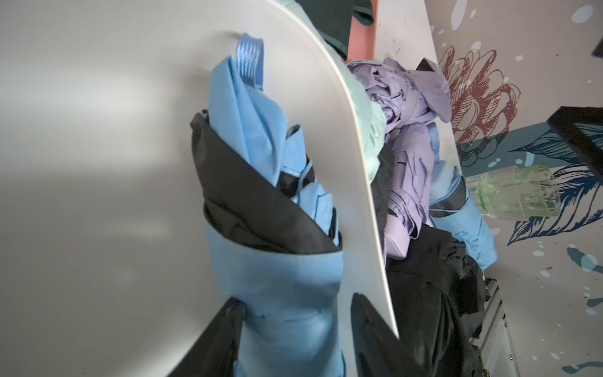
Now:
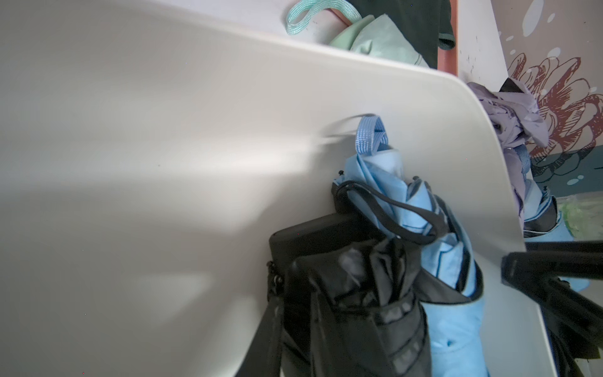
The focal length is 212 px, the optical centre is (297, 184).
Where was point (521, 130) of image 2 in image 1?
[426, 104]
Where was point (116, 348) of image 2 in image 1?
out of view
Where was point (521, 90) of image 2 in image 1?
[433, 70]
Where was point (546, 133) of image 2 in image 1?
[449, 106]
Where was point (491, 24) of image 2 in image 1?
[421, 14]
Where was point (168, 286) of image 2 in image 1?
out of view
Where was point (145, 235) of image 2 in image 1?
out of view
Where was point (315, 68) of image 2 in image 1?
out of view
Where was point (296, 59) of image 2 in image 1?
out of view
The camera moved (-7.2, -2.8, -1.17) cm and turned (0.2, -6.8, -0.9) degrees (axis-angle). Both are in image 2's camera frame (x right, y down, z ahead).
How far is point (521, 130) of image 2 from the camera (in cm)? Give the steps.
Same point in image 1: (426, 104)
Lens distortion: small
Corrected for the turn = (426, 104) rotated by (-0.2, 6.8, 0.9) degrees = (465, 100)
Shift in x = 465 - 521 = -56 px
Pixels from centre = 465 - 297 = 168 px
Depth = (focal length * move right - pixels from centre * move ahead) / shift = (212 * (-7.2) - 168 * (-1.17)) / (-56) = (-1526.4 - (-196.56)) / (-56) = -1329.84 / (-56) = 23.7 cm
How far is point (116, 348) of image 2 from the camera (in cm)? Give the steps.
Same point in image 1: out of view, so can't triangulate
Depth by eye ~ 8.6 cm
